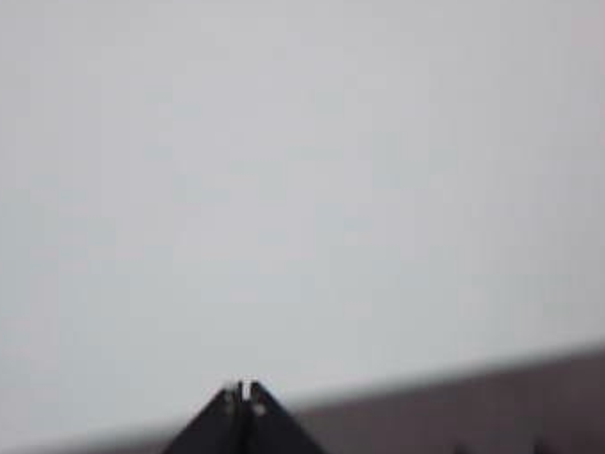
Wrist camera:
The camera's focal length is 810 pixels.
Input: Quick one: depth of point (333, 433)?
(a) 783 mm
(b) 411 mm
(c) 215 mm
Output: a
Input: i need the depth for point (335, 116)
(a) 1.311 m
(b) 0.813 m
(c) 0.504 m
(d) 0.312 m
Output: b
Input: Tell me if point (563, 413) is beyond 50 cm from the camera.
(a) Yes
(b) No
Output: a
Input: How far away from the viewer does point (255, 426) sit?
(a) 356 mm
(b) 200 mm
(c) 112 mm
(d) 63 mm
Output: c
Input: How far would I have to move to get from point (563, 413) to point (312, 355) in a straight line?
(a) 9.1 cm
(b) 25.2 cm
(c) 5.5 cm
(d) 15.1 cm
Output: b
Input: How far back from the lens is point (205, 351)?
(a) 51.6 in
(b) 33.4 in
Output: b
